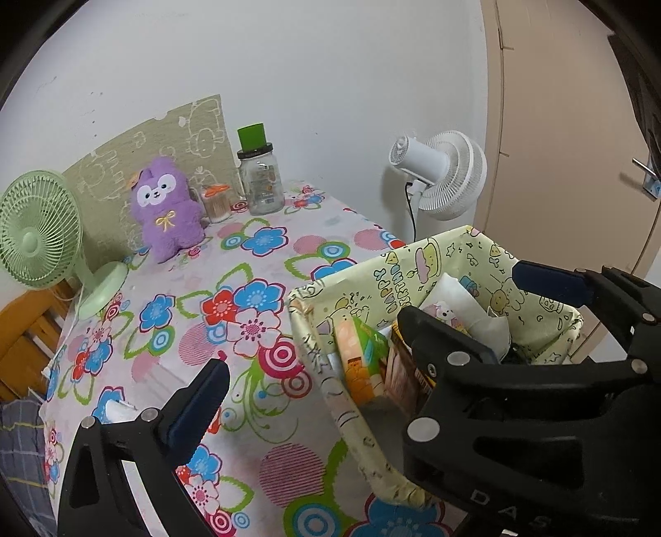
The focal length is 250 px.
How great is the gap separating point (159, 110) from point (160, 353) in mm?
500

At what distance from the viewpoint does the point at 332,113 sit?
56.4 cm

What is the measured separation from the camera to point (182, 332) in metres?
0.29

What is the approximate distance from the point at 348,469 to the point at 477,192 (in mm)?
677

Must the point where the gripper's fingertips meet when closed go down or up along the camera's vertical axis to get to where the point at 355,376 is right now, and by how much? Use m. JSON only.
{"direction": "down", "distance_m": 0.027}

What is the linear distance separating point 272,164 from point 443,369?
489 millimetres

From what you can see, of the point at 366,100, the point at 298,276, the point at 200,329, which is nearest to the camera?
the point at 200,329

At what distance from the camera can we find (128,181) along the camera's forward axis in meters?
0.40

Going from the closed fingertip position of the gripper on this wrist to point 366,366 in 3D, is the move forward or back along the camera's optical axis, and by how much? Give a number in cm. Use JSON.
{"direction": "forward", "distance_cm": 4.3}

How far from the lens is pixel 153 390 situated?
0.23 meters

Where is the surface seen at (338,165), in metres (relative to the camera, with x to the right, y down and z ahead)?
(0.014, -0.355, 0.671)

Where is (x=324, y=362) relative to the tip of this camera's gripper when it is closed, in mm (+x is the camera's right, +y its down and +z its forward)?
(-5, 6, 8)

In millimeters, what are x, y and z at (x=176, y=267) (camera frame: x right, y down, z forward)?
(-291, -40, 406)

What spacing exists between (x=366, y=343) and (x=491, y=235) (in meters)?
1.22

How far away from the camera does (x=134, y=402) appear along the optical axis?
0.21 metres

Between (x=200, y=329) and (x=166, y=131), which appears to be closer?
(x=200, y=329)

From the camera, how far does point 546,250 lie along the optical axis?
80.3 centimetres

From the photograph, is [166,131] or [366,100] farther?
[366,100]

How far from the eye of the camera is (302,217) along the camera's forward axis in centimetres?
47.0

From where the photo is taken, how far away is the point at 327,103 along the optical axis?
54.1cm

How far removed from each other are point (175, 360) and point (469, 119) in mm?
1226

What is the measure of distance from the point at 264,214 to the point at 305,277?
0.23 meters

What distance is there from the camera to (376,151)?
70.3 cm

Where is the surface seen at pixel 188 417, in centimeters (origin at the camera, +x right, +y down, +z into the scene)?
(-5.3, 4.7, 7.3)

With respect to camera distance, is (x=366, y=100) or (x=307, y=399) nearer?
(x=307, y=399)

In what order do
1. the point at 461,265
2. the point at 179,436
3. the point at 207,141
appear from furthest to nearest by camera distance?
the point at 207,141
the point at 461,265
the point at 179,436

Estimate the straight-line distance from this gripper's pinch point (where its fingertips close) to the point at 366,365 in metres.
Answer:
0.05
